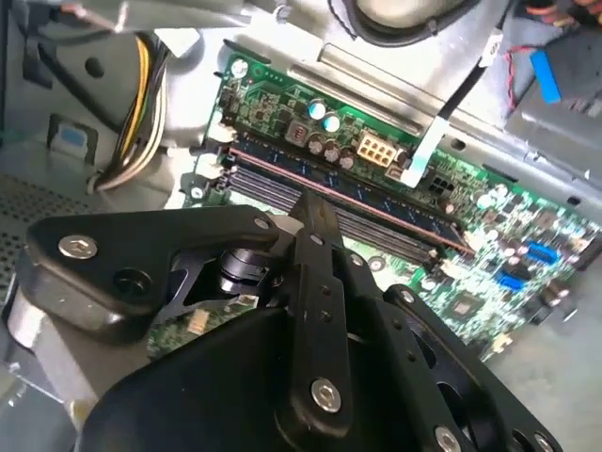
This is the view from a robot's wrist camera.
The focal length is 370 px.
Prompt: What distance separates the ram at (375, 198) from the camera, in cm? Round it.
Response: Around 19 cm.

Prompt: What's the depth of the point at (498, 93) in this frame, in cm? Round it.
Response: Around 20 cm.

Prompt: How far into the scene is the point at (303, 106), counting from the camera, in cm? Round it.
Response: Around 19 cm.

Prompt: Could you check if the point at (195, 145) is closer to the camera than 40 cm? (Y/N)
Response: Y.

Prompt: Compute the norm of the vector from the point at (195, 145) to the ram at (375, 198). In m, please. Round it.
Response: Around 0.10 m.

